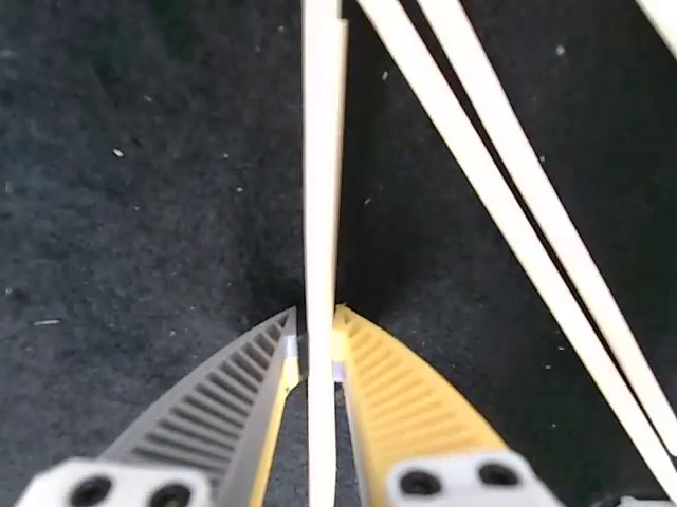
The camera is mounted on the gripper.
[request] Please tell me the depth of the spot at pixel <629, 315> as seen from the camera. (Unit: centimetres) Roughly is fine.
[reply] 13 cm
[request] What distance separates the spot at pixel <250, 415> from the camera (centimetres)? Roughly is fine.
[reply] 9 cm
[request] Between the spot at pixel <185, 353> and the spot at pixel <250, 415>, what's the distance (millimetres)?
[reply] 54 mm
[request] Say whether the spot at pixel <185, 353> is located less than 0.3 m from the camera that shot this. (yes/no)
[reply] yes
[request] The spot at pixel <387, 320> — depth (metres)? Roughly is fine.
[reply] 0.14 m
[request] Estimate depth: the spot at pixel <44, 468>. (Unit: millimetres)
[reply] 157 mm
